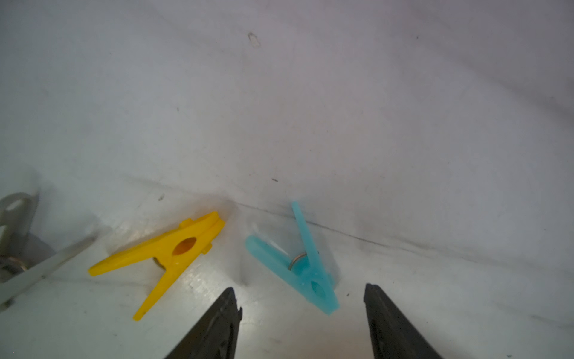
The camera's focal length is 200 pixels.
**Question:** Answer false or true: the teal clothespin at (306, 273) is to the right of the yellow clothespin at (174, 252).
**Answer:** true

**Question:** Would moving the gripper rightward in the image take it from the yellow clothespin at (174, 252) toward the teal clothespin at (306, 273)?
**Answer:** yes

